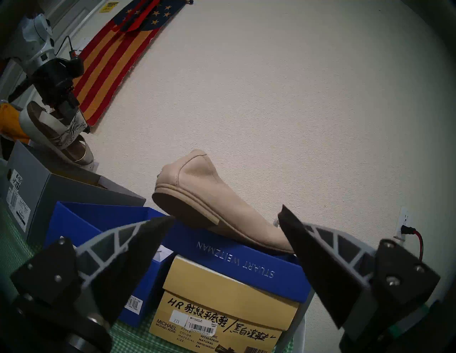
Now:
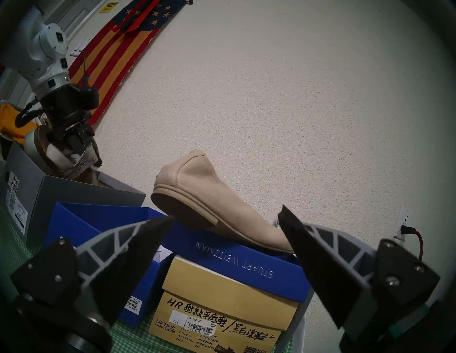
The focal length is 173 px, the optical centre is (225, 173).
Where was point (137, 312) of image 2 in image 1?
[137, 312]
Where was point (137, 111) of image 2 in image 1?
[137, 111]
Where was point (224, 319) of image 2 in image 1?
[225, 319]
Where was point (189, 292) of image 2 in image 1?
[189, 292]
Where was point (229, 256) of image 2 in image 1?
[230, 256]
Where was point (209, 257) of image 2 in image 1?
[210, 256]
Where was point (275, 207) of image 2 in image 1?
[275, 207]
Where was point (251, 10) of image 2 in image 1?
[251, 11]
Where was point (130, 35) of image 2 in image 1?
[130, 34]
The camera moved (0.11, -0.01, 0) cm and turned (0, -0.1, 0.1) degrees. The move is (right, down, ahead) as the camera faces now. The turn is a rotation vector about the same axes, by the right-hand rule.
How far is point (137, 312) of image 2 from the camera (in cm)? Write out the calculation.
Match in image 1: (137, 312)
Lens distortion: too large to triangulate
Depth by eye: about 14.5 cm
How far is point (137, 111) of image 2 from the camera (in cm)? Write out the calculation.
Match in image 1: (137, 111)
Lens distortion: small
Corrected for the turn = (137, 111) rotated by (0, 0.1, -0.1) degrees = (137, 111)
Parallax in x = 137 - 137 = 0 px, too small to triangulate
Depth by eye: about 57.9 cm
